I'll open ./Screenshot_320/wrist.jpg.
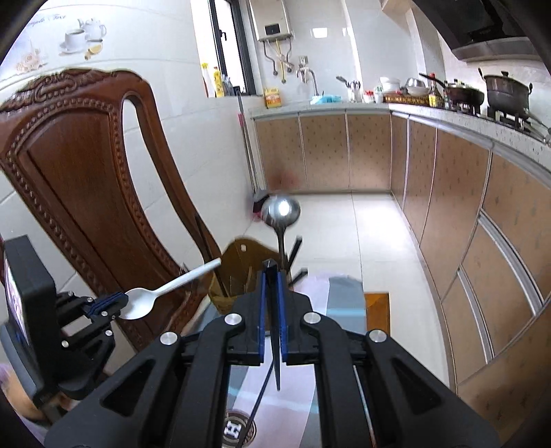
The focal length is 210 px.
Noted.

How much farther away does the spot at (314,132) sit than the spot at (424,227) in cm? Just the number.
63.9

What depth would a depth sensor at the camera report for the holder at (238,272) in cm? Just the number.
38.6

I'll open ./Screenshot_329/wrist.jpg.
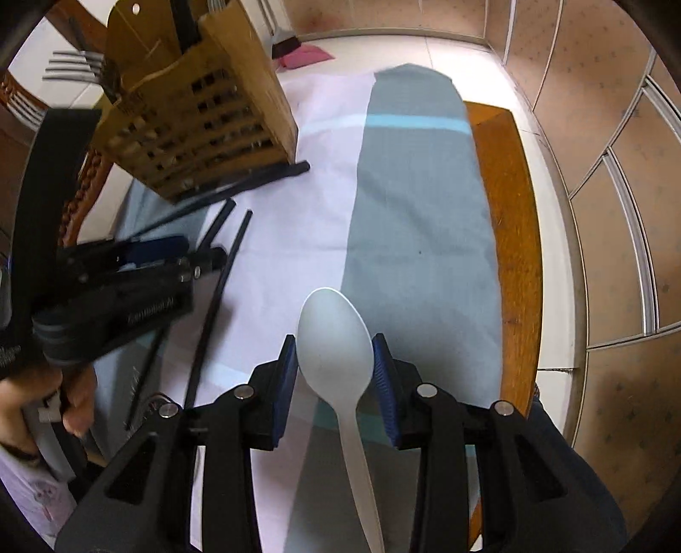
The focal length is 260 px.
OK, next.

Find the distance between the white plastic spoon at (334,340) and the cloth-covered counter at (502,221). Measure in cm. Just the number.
12.9

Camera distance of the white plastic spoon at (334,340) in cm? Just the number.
12.4

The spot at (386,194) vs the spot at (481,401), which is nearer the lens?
spot at (481,401)

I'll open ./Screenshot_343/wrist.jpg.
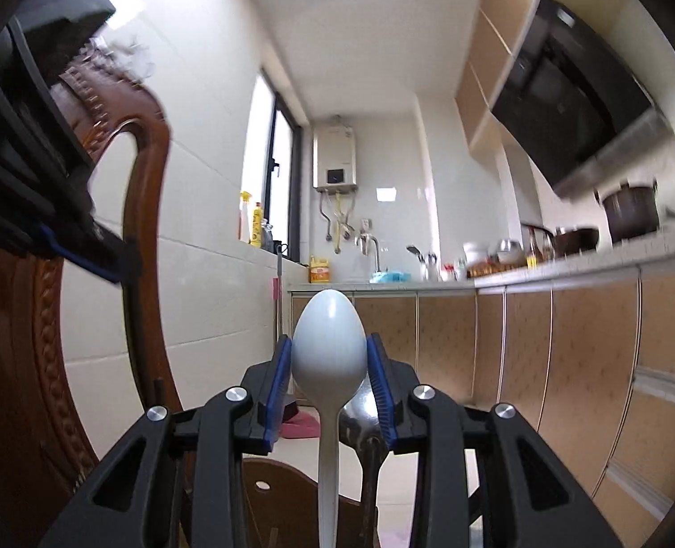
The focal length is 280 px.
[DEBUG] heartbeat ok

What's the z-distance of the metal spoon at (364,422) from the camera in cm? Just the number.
15.1

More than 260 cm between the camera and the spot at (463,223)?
Nope

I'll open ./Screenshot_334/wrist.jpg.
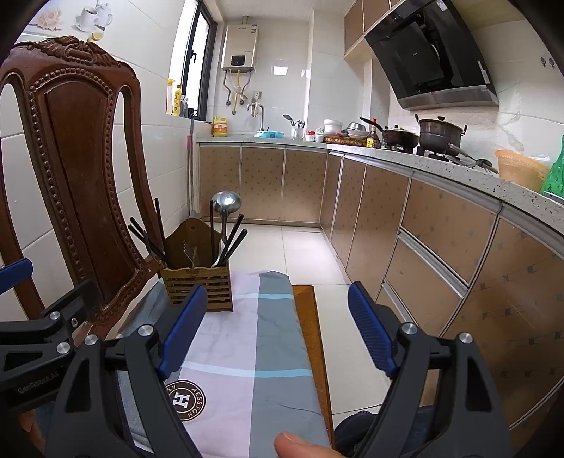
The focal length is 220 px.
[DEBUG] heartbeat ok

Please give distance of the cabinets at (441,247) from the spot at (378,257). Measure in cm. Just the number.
40.6

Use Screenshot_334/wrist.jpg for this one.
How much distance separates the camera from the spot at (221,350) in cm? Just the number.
34.7

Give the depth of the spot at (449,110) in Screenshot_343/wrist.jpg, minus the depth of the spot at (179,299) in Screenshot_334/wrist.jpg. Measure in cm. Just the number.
138.6

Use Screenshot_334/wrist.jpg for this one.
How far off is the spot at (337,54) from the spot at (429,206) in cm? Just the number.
191.1

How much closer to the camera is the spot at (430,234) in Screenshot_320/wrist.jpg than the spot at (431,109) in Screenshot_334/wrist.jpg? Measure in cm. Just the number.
18.7

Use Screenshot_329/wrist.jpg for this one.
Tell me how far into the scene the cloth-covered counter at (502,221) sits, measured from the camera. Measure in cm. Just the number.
14.4

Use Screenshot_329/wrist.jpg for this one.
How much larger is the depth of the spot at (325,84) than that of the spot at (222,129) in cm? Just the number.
7.9

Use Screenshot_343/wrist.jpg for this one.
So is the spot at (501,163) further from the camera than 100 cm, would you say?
Yep

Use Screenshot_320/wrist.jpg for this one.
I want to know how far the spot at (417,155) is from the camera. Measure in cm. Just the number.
95.1

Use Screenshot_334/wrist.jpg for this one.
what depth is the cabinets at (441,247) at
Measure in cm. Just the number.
50.8

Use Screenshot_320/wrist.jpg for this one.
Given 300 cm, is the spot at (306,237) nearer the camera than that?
Yep

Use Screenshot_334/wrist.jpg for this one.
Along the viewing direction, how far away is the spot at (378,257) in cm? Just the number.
90.6

